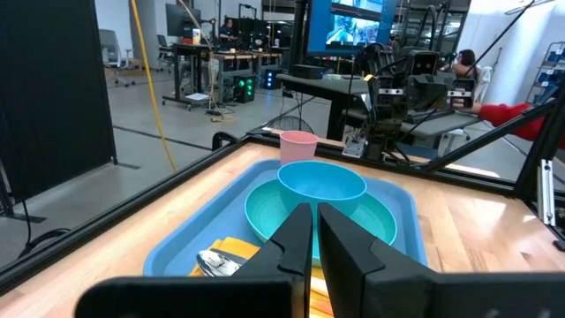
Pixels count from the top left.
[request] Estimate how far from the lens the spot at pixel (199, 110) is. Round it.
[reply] 170 in.
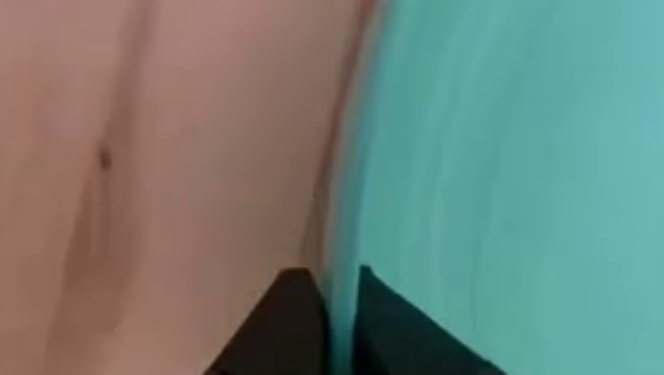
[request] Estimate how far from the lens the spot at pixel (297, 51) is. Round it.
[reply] 6 in.
